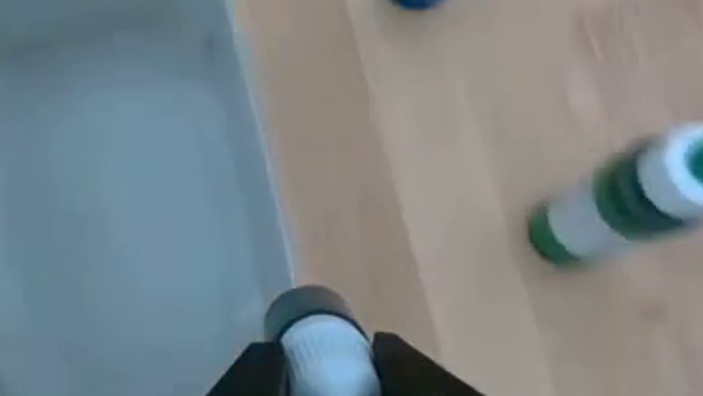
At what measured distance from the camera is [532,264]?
28.8cm

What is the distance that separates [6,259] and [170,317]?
3.12 inches

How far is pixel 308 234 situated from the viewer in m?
0.278

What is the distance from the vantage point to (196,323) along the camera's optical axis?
257 millimetres

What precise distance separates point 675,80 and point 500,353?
162 mm

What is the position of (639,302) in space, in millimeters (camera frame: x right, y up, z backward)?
(127, -48, -289)

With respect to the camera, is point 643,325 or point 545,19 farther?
point 545,19

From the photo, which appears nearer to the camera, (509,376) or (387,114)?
(509,376)

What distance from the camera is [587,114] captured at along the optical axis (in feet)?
1.029

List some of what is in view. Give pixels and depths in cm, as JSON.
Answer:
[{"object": "grey bin", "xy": [68, 195], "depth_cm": 26.6}, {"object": "food coloring bottle", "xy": [319, 370], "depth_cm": 9.0}]

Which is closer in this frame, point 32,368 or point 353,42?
point 32,368

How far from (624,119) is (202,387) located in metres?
0.234

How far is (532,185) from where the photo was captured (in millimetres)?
299

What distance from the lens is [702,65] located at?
0.329 m

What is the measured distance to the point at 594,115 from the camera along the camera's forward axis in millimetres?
314

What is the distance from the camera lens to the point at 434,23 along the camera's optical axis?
12.49 inches

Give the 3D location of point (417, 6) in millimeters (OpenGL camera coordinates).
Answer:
(30, 93, -315)

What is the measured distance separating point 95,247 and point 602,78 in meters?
0.254
